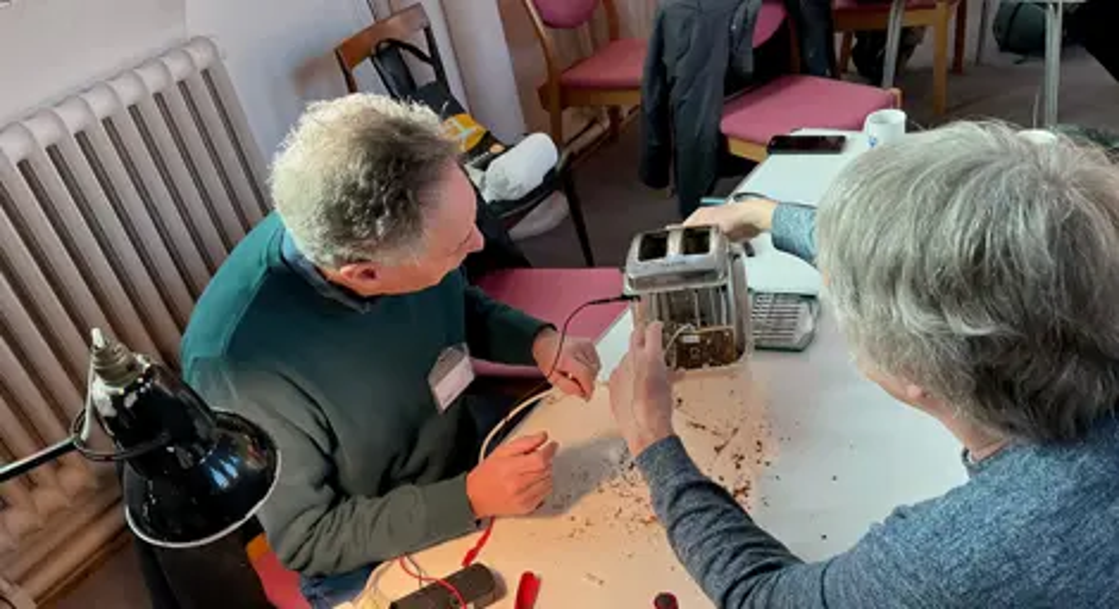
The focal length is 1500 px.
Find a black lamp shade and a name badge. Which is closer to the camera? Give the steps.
Black lamp shade: pixel (203, 486), depth: about 133.6 cm
Name badge: pixel (451, 377), depth: about 193.3 cm
Compare the depths: 133.6 < 193.3
Closer to the camera: black lamp shade
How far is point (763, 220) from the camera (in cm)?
204.7
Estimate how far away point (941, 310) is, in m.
1.34
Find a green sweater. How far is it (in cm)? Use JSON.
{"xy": [346, 400], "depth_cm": 186.1}
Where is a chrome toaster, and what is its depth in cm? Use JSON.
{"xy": [691, 293], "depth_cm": 181.3}
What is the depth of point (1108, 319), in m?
1.33
